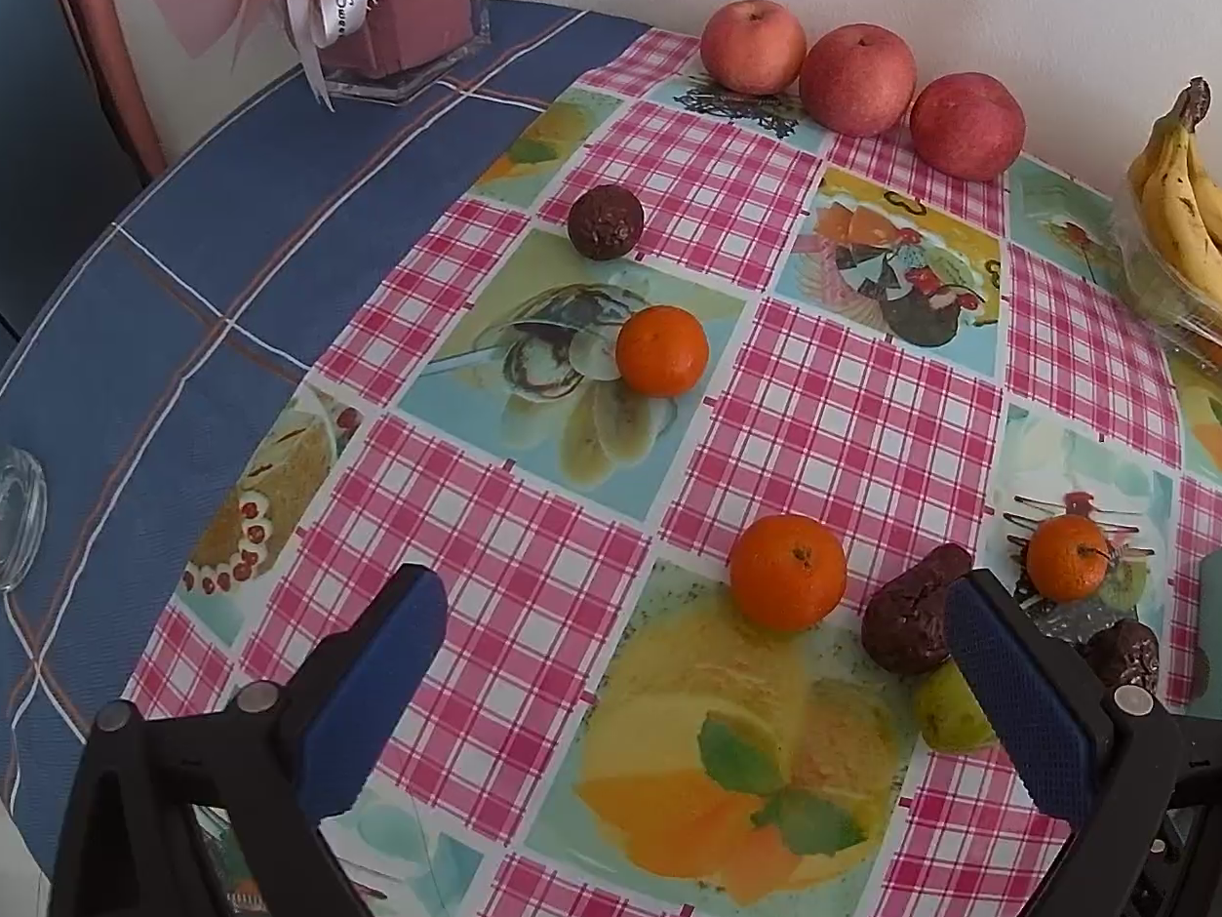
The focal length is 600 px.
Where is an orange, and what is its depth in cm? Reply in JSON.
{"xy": [785, 562], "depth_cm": 17.8}
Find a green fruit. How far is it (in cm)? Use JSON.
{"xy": [953, 721], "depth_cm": 15.5}
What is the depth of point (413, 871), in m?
0.135
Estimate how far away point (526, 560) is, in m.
0.199
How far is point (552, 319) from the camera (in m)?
0.255
